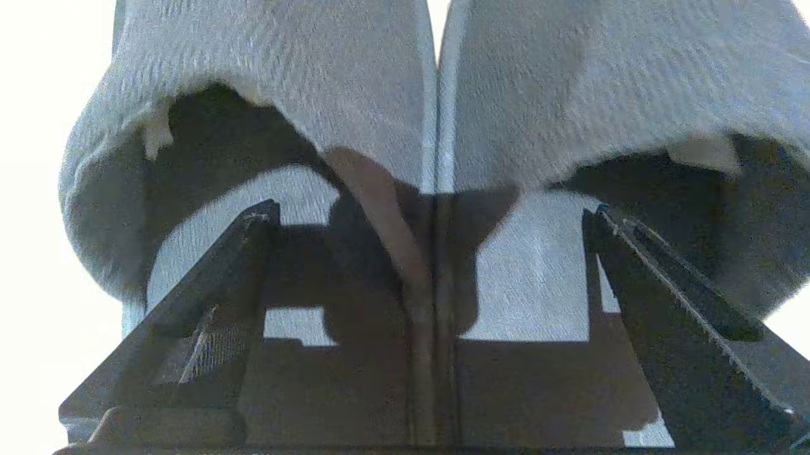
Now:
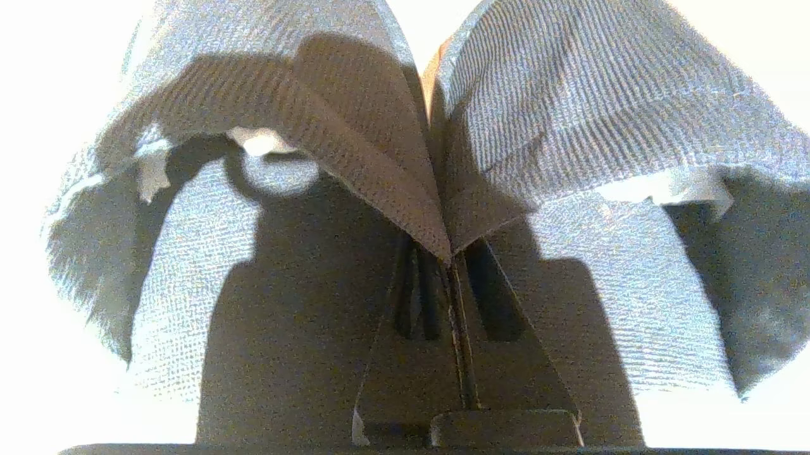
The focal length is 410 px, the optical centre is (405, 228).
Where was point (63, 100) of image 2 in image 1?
out of view
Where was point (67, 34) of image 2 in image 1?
out of view
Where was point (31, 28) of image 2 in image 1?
out of view
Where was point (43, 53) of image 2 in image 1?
out of view
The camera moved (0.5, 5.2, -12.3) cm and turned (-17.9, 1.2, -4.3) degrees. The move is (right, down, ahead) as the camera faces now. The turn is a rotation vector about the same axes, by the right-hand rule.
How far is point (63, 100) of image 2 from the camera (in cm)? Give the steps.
Same point in image 1: out of view, so can't triangulate
Depth by eye ≈ 22.6 cm
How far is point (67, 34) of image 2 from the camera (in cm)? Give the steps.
Same point in image 1: out of view, so can't triangulate
Depth by eye ≈ 22.4 cm
